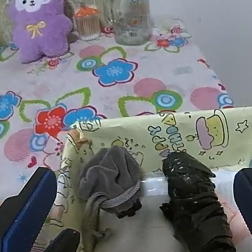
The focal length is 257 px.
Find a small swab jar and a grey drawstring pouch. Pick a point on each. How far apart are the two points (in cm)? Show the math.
Small swab jar: pixel (87, 23), depth ~ 57.2 cm
Grey drawstring pouch: pixel (111, 179), depth ~ 20.0 cm
Gap across the image ~ 26.9 cm
Depth gap = 57.2 - 20.0 = 37.2 cm
Distance = sqrt(gap across the image**2 + depth gap**2) = sqrt(26.9**2 + 37.2**2) = 45.9 cm
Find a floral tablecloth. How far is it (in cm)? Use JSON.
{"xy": [105, 75], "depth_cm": 47.1}
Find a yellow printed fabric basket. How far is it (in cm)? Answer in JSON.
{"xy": [230, 138], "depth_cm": 24.3}
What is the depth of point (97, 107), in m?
0.402
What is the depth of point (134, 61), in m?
0.503
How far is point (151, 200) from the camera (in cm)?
23.5
